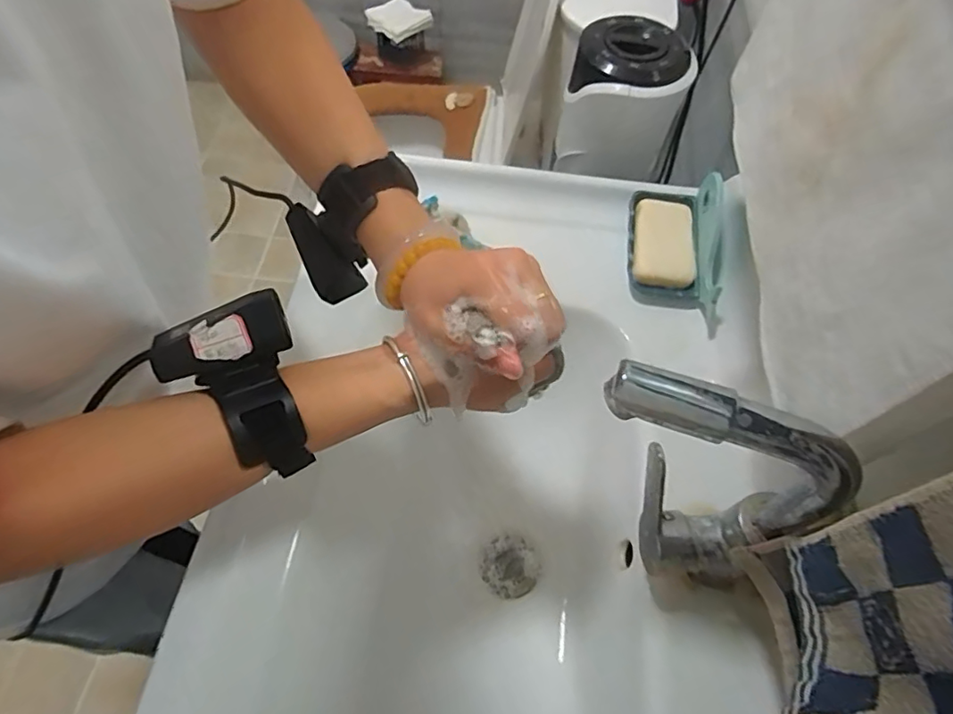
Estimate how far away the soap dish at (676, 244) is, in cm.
57.6
